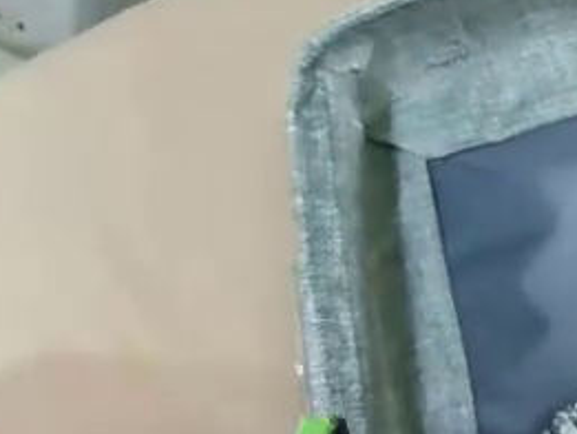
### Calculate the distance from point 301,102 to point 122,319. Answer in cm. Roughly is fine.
Roughly 19 centimetres.

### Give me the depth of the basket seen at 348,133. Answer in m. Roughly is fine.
The camera is 0.31 metres from the basket seen at 348,133.

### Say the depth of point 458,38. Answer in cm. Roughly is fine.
It's about 32 centimetres away.

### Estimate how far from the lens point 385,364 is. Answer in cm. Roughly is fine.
Close to 30 centimetres.

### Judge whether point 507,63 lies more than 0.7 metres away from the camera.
no

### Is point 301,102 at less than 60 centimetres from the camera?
yes

